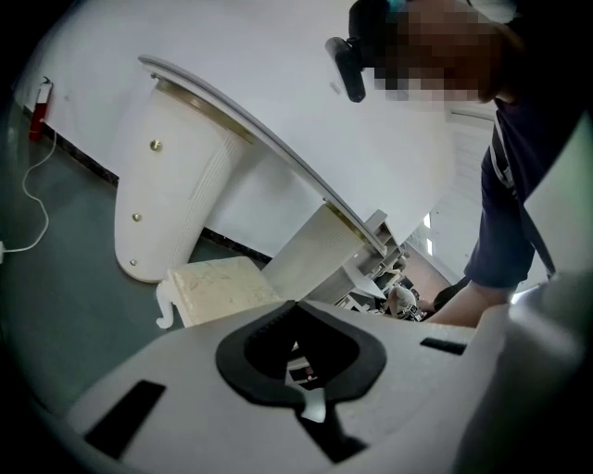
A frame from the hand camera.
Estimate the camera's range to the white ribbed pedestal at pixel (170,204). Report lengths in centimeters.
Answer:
Estimated at 31.7 cm.
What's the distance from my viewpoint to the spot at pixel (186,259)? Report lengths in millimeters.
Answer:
Somewhere near 567 mm.
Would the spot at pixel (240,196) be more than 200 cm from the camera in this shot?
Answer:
Nope.
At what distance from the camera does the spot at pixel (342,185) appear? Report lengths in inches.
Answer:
I'd estimate 37.8 in.
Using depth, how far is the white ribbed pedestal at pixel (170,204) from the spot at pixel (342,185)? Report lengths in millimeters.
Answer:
I'd say 981 mm.
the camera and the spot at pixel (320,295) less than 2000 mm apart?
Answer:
Yep.
